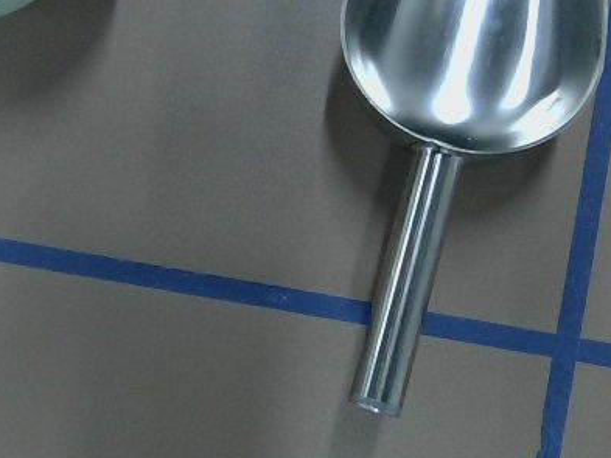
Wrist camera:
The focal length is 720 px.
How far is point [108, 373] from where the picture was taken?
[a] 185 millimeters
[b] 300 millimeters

b

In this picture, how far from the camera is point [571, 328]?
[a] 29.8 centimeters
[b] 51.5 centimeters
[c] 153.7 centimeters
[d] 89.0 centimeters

a

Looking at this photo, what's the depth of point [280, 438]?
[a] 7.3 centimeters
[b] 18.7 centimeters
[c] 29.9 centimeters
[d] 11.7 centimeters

c

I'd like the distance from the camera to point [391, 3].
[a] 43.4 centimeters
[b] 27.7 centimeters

b

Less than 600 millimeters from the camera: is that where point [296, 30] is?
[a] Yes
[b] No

a

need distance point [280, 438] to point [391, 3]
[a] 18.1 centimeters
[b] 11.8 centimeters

a

